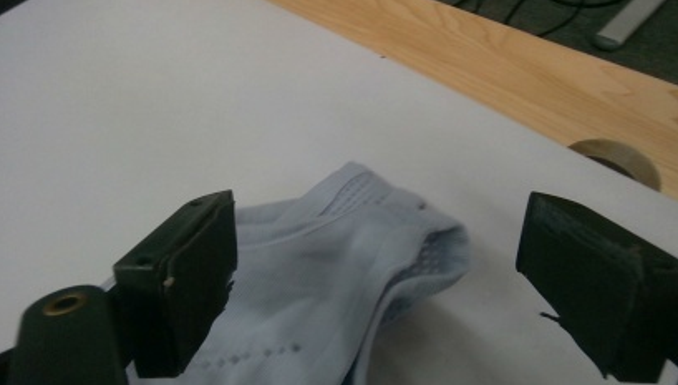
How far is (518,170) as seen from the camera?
0.189m

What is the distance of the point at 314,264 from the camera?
15.9 centimetres

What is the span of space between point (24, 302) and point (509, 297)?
249 mm

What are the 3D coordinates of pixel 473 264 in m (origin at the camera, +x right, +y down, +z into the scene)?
(0.062, 0.033, 0.166)

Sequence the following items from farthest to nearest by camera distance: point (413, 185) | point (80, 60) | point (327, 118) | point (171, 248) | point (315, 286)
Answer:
point (80, 60) → point (327, 118) → point (413, 185) → point (315, 286) → point (171, 248)

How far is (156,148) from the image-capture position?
0.241m

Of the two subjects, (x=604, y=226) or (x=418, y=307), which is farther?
(x=418, y=307)

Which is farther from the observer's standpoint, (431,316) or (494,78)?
(494,78)

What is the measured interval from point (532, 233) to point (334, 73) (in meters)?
0.194

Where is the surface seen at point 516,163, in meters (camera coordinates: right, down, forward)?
(0.095, -0.016, 0.191)

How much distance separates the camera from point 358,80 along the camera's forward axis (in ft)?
0.804

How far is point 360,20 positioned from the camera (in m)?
0.311

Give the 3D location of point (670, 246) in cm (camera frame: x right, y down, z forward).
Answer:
(14.7, 2.4, 15.8)

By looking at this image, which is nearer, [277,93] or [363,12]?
[277,93]

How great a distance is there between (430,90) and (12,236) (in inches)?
10.85

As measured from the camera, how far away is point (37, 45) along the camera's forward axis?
34.2 centimetres

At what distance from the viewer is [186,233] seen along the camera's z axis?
73 millimetres

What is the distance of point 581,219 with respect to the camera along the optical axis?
0.077 meters

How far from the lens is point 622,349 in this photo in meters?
0.065

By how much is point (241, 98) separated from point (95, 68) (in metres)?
0.154

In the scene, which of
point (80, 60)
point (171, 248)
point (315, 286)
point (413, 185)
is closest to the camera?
point (171, 248)

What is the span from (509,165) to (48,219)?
0.905ft

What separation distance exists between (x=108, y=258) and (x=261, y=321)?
0.111m
